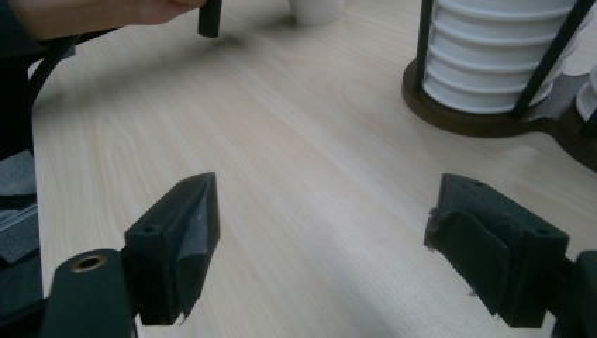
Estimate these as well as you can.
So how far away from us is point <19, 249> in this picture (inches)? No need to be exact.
~40 inches

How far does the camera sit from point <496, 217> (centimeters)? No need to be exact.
~7 centimeters

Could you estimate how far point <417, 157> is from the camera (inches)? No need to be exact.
~8 inches

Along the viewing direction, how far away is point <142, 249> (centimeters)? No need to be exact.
~6 centimeters

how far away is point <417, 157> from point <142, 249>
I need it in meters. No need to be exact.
~0.18 meters

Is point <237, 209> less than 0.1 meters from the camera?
no

